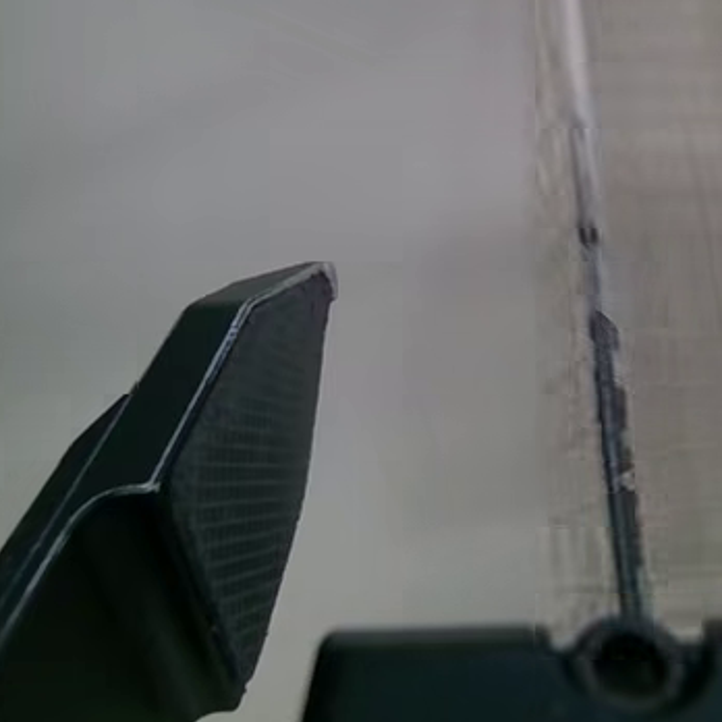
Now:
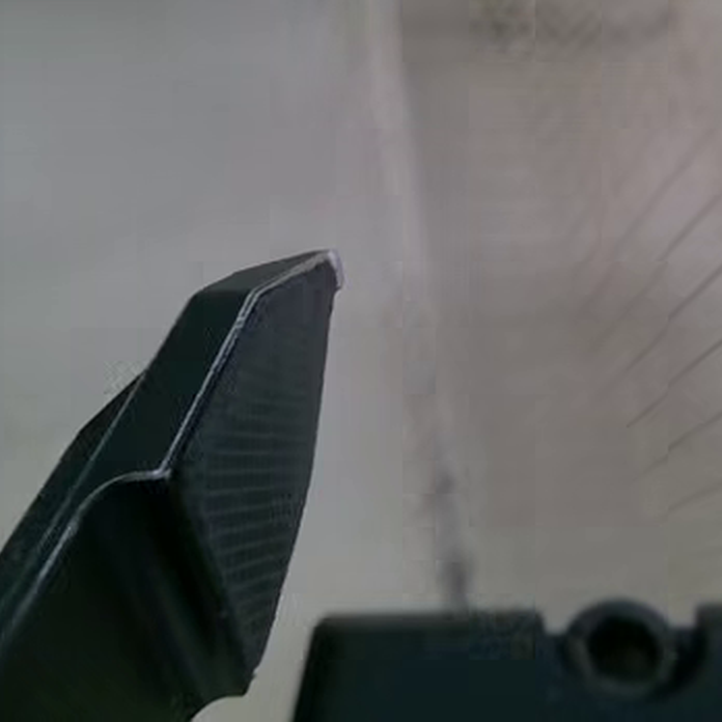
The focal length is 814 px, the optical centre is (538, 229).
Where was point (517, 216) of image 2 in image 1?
[683, 79]
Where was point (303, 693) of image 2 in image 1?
on the gripper
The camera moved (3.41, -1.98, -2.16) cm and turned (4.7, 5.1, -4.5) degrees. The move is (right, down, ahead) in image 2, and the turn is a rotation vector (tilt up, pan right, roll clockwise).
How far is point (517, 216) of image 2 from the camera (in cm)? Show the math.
Same point in image 1: (683, 79)
Lens distortion: small
With the camera's turn undone = (683, 79) rotated by (-4.7, -5.1, 4.5) degrees = (616, 157)
Parallax in x = 616 - 517 = 99 px
Pixels from centre = 616 - 538 = 78 px
Depth = (focal length · move right - pixels from centre · move ahead) / parallax = (814 · 3.41 - 78 · (-2.16)) / 99 = (2775.74 - (-168.48)) / 99 = 2944.22 / 99 = 29.7 cm
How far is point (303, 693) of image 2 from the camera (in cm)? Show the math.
Same point in image 1: it moves with the camera, so can't triangulate
Depth ≈ 4.9 cm
